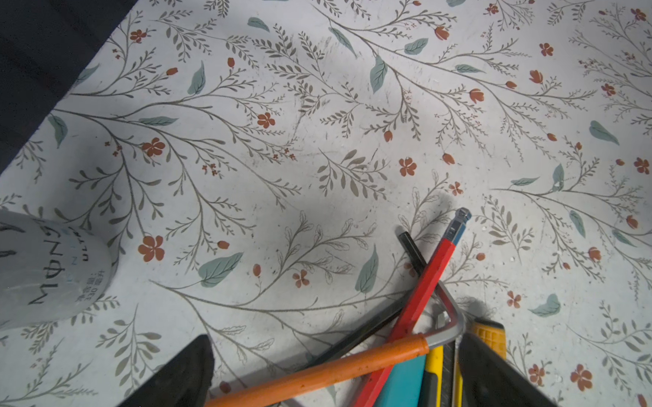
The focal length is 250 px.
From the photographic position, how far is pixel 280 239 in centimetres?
19.4

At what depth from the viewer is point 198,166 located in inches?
8.08

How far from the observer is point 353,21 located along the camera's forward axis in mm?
255

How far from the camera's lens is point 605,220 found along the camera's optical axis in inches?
8.45

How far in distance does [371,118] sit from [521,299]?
18.6 centimetres

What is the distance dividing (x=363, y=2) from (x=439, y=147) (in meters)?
0.167

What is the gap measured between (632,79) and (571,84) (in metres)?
0.076

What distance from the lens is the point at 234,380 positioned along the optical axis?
0.553 ft

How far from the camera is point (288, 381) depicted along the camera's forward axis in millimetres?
155

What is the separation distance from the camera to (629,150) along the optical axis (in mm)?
236

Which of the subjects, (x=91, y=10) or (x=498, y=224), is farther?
(x=91, y=10)

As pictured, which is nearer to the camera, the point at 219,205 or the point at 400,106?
the point at 219,205

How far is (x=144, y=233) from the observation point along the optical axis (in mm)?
190

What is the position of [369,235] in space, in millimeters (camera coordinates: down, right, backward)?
(24, 35, -199)

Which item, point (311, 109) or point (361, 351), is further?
point (311, 109)

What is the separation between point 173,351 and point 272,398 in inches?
2.92

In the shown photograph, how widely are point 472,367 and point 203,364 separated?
94 mm

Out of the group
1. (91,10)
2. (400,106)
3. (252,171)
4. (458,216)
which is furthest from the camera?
(91,10)

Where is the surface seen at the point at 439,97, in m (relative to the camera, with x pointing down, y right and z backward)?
(-0.095, 0.109, -0.238)

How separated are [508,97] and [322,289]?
0.815 ft

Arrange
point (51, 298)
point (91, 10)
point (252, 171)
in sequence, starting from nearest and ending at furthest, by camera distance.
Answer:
point (51, 298)
point (252, 171)
point (91, 10)

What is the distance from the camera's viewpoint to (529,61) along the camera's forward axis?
0.257m

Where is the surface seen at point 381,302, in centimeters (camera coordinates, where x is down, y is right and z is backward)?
(6.9, 4.2, -18.7)
